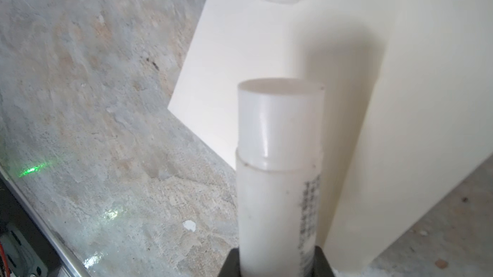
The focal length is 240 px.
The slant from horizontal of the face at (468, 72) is 1 deg.
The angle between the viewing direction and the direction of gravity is 34 deg.
